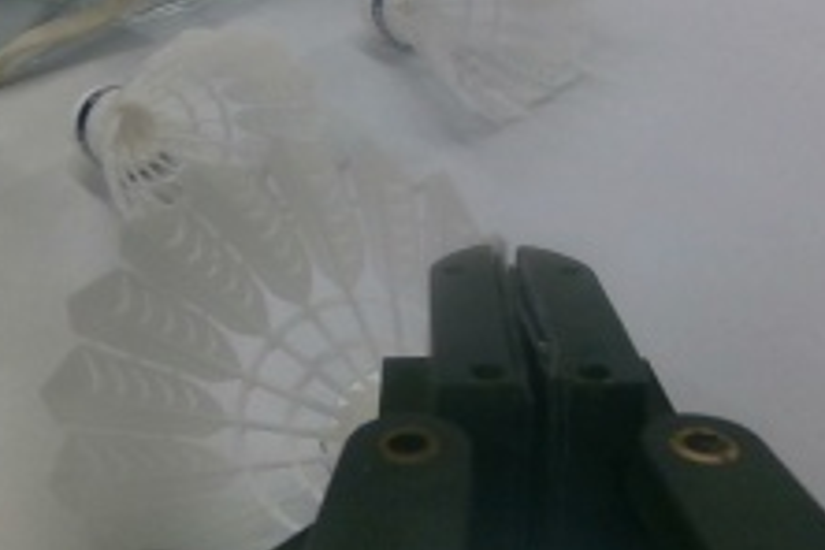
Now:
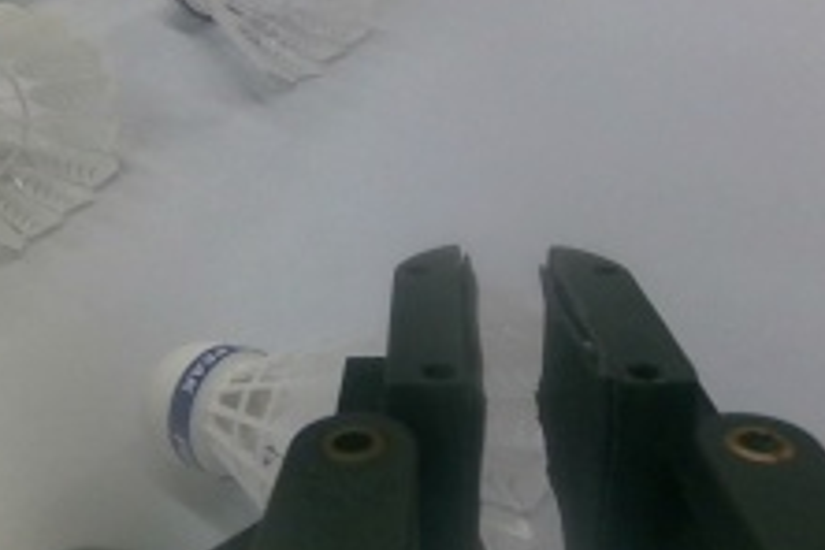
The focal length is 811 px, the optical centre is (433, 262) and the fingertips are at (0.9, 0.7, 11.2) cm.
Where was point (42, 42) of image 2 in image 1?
[256, 67]
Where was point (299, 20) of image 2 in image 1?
[503, 57]
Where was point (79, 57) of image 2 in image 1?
[291, 85]
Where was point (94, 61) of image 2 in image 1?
[306, 90]
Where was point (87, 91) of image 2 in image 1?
[293, 119]
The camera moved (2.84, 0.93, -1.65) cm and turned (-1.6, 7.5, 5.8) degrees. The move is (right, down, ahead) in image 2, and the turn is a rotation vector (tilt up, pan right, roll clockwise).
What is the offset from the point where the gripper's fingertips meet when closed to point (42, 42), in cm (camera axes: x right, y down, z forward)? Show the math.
In image 1: (256, 67)
Lens distortion: small
Corrected for the turn = (256, 67) rotated by (1.6, -7.5, -5.8) degrees = (118, 60)
Shift in x = 118 − 42 = 76 px
Pixels from centre = 118 − 433 = -315 px
Depth = (focal length × move right − pixels from centre × move ahead) / shift = (811 × 2.84 − (-315) × (-1.65)) / 76 = (2303.24 − 519.75) / 76 = 1783.49 / 76 = 23.5 cm
Right of the camera = (x − centre x) × depth / focal length = (42 − 433) × 23.5 / 811 = -11.3 cm
Down from the camera = (y − centre y) × depth / focal length = (42 − 262) × 23.5 / 811 = -6.4 cm
From the fingertips = (right, down, depth) − fingertips = (-11.3, -6.4, 23.5) − (0.9, 0.7, 11.2) = (-12.2, -7.1, 12.3) cm
Between the fingers? no
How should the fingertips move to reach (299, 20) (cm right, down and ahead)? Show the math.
In image 1: (503, 57)
Lens distortion: small
Corrected for the turn = (503, 57) rotated by (1.6, -7.5, -5.8) degrees = (375, 32)
Shift in x = 375 − 299 = 76 px
Pixels from centre = 375 − 433 = -58 px
Depth = (focal length × move right − pixels from centre × move ahead) / shift = (811 × 2.84 − (-58) × (-1.65)) / 76 = (2303.24 − 95.7) / 76 = 2207.54 / 76 = 29.0 cm
Right of the camera = (x − centre x) × depth / focal length = (299 − 433) × 29.0 / 811 = -4.8 cm
Down from the camera = (y − centre y) × depth / focal length = (20 − 262) × 29.0 / 811 = -8.7 cm
From the fingertips = (right, down, depth) − fingertips = (-4.8, -8.7, 29.0) − (0.9, 0.7, 11.2) = (-5.7, -9.4, 17.8) cm
Between the fingers? no
